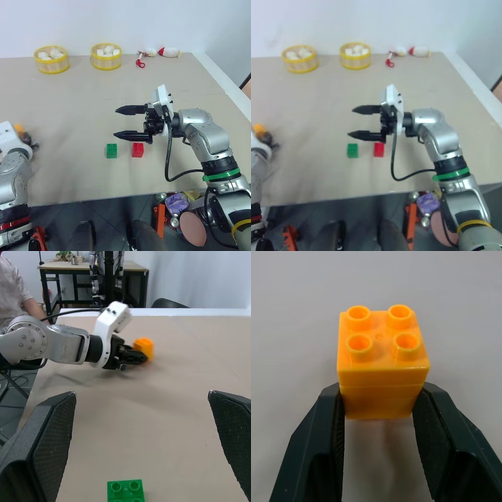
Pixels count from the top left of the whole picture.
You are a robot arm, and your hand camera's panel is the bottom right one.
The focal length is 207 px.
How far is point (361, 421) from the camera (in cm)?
10.1
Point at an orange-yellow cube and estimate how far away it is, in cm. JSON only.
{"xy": [382, 363], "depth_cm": 7.2}
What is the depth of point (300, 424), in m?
0.067
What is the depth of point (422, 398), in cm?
7.9
